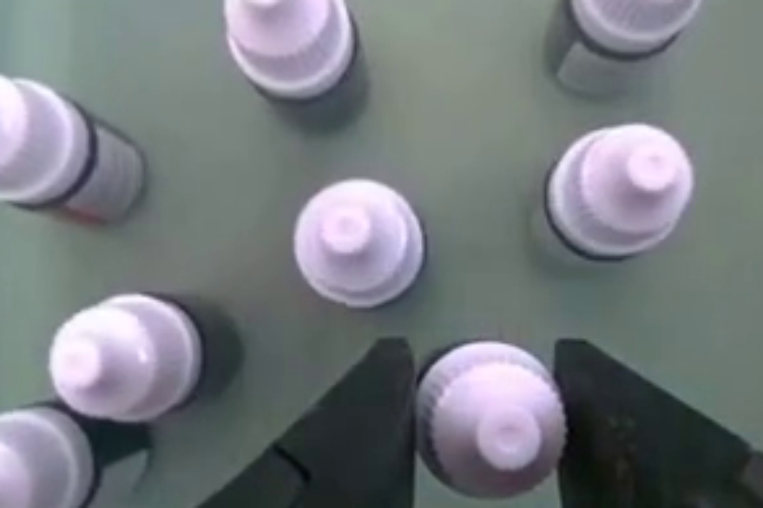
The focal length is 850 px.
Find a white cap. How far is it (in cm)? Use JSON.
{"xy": [355, 222], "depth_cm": 10.5}
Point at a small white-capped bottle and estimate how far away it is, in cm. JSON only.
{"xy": [14, 136], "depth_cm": 11.0}
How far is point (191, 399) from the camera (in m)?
0.131
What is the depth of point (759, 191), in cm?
14.3
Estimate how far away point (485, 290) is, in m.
0.144
